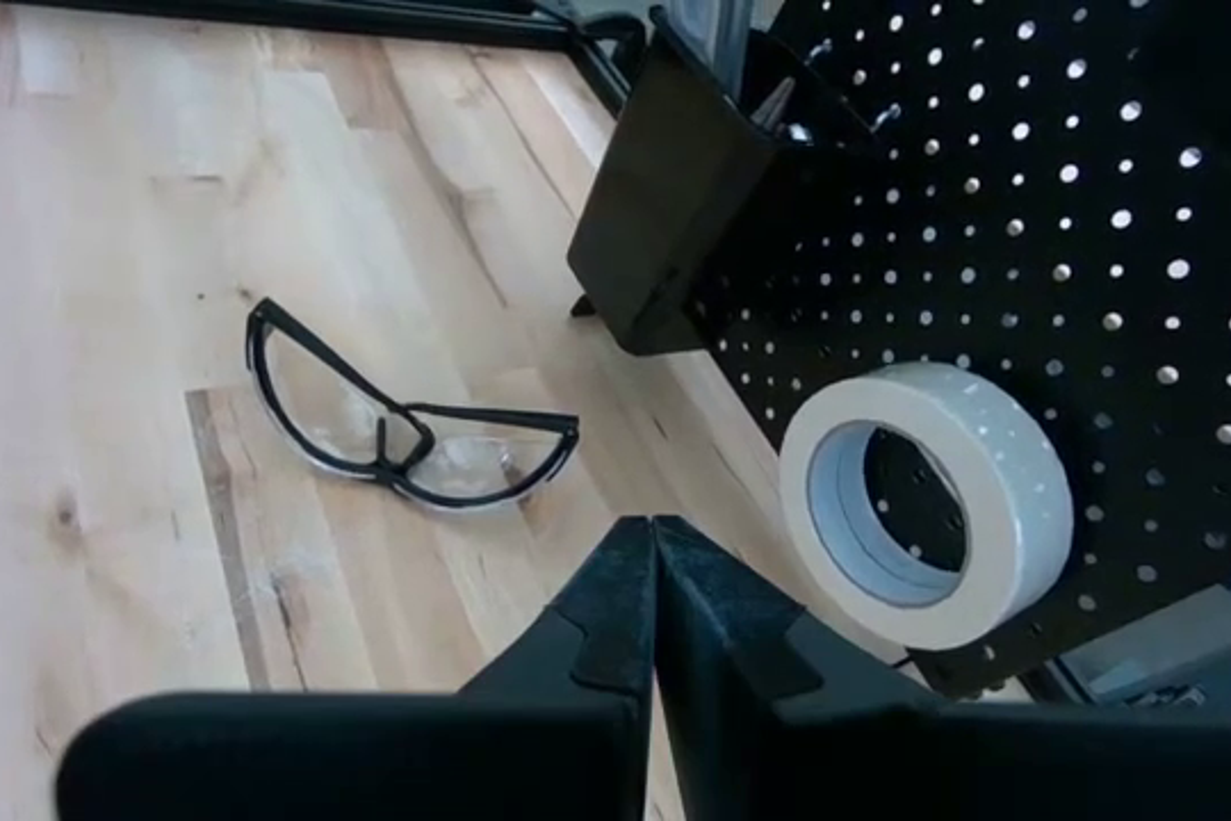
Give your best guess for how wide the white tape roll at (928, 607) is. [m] 0.115 m.
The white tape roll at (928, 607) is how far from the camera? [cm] 29.6 cm.
